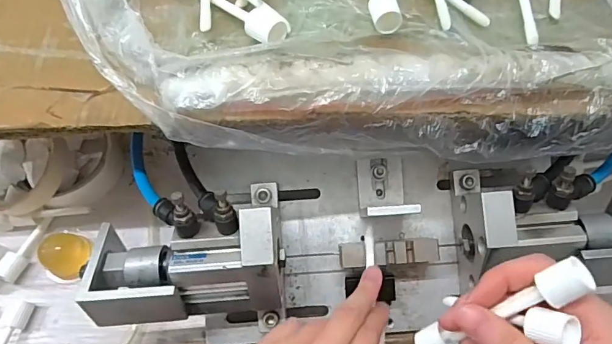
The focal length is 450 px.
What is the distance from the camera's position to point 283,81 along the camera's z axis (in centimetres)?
26.2

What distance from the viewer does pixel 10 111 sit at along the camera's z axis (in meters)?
0.290

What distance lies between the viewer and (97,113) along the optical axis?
28.5 cm

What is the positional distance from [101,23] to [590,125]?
301mm

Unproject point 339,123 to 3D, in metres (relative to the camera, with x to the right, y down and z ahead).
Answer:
(0.021, -0.029, 0.268)

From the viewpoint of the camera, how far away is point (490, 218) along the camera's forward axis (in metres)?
0.280

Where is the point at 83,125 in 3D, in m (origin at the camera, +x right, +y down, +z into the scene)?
(-0.134, -0.029, 0.282)

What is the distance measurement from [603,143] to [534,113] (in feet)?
0.198

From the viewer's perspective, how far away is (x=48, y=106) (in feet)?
0.945

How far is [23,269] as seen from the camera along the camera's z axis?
391 mm

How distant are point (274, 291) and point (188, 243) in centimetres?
6.5

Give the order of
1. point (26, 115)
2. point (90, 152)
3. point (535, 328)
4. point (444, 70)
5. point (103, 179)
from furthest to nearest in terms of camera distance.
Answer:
point (90, 152) → point (103, 179) → point (26, 115) → point (444, 70) → point (535, 328)

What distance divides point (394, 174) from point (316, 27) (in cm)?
12.7

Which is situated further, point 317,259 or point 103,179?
point 103,179

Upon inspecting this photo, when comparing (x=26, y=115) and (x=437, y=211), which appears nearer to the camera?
(x=26, y=115)

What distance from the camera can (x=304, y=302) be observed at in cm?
34.7

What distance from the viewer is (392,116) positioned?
0.853 feet

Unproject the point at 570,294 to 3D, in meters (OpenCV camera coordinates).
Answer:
(0.126, 0.058, 0.205)

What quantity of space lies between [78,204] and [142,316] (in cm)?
15.1

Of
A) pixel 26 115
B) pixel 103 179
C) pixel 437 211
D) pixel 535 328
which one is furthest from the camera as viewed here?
pixel 103 179

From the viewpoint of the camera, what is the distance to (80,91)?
291 mm

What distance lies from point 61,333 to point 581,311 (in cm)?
37.1

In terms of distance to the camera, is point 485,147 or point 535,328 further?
point 485,147
